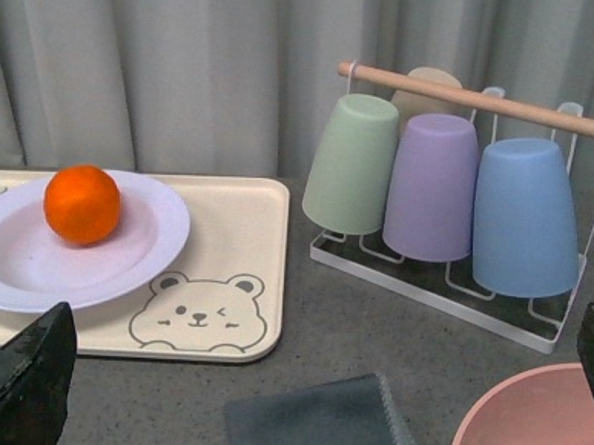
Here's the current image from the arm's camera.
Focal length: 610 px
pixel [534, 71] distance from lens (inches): 26.7
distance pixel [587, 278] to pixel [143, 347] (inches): 16.5
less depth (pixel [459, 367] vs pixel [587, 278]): pixel [459, 367]
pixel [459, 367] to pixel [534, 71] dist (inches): 14.1
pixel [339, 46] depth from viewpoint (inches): 25.7
